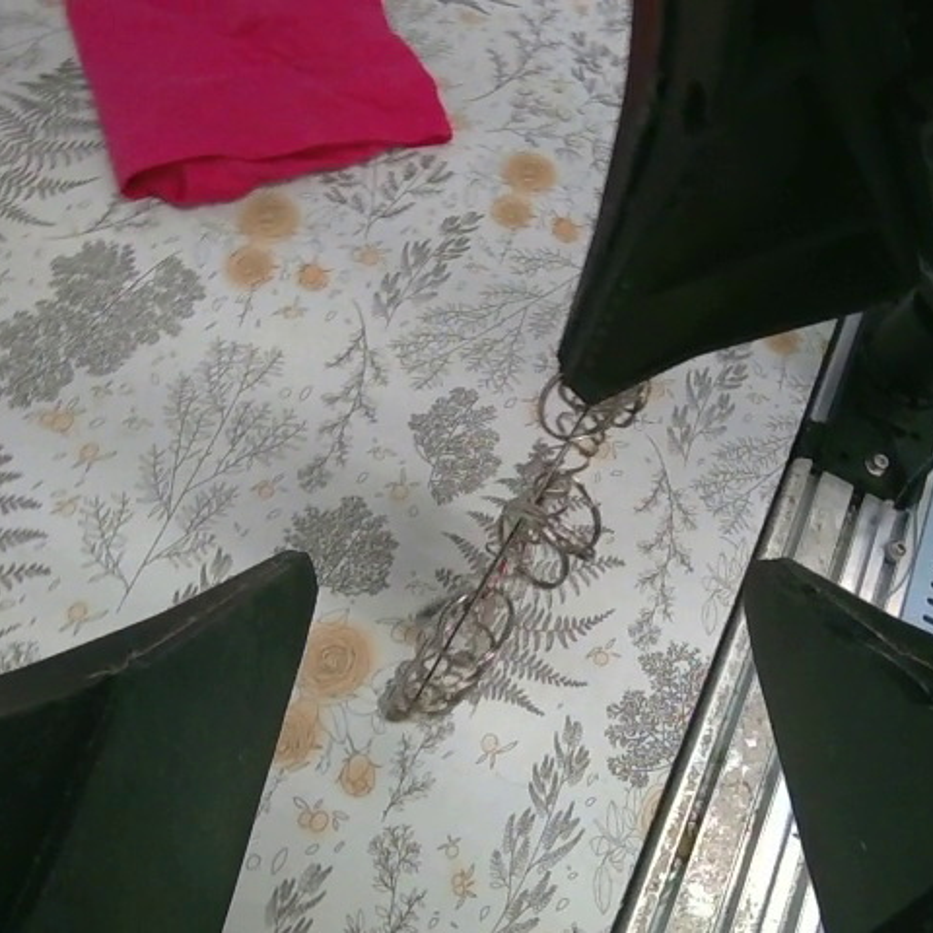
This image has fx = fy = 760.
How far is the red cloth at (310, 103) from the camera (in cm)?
48.9
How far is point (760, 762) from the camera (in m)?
0.397
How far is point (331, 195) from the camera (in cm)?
49.9
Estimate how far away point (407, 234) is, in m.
0.497
